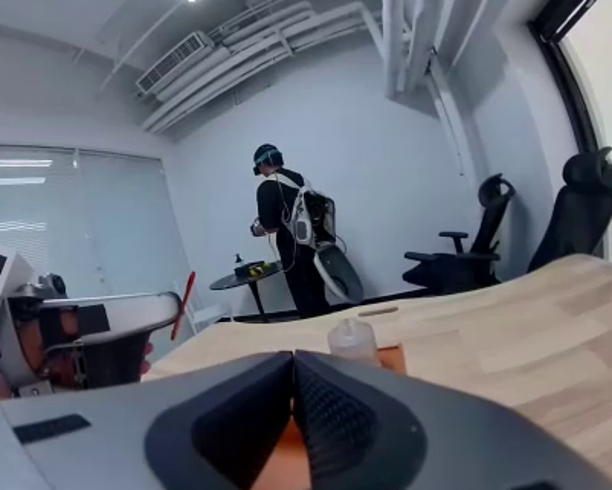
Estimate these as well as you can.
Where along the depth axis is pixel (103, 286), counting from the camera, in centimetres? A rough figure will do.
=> Pixel (103, 286) sits about 161cm away.
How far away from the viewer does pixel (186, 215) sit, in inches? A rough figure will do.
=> It's 101in away.
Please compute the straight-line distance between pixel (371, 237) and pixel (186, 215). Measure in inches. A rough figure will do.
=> Estimated: 83in.
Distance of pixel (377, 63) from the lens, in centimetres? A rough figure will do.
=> 183cm.
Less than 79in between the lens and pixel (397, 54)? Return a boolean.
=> true
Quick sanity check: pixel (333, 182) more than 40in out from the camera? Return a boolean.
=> true
